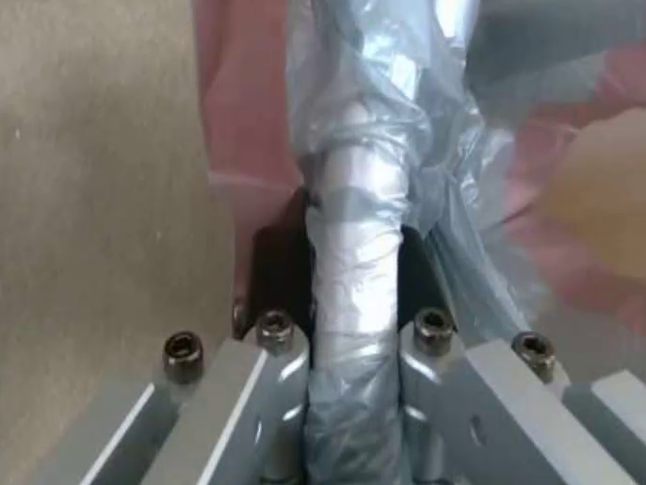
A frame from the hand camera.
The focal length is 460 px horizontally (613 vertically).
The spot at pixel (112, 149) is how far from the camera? 32.0 centimeters
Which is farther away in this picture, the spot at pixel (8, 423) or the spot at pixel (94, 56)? The spot at pixel (94, 56)
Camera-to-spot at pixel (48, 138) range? 30.7 centimeters
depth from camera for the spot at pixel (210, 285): 32.9 centimeters
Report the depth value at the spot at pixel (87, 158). 31.4 centimeters
